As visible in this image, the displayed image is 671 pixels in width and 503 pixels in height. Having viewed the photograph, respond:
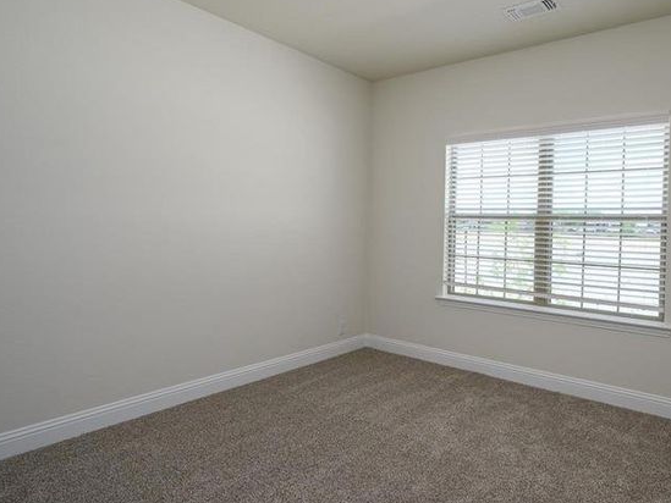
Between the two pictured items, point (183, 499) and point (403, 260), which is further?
point (403, 260)

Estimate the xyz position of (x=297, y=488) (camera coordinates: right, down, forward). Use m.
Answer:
(-0.15, 1.09, 2.22)

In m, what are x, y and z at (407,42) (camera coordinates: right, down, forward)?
(0.59, -1.66, 3.47)

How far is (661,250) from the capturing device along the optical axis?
106 inches

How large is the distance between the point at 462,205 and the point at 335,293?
1441mm

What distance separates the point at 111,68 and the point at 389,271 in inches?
106

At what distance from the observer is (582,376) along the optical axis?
307 cm

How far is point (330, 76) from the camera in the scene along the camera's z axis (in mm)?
4160

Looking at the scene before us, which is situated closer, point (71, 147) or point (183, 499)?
point (183, 499)

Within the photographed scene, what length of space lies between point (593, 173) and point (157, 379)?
3315 millimetres

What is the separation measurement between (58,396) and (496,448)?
96.0 inches

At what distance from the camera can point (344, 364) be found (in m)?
4.09

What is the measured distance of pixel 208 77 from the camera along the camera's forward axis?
3366 mm

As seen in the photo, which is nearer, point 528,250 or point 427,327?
point 528,250

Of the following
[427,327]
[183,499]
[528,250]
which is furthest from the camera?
[427,327]

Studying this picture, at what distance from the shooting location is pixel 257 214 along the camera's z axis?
373 centimetres

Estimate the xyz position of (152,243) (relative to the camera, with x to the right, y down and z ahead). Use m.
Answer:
(-1.13, -0.06, 3.19)

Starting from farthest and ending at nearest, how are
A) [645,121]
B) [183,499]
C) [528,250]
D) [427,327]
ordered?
[427,327] > [528,250] > [645,121] > [183,499]

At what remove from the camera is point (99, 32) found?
9.45 feet

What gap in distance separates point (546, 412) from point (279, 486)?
1.76 metres

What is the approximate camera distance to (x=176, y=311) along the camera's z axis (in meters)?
3.34

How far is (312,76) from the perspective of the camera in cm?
401

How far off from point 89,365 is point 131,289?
47 centimetres
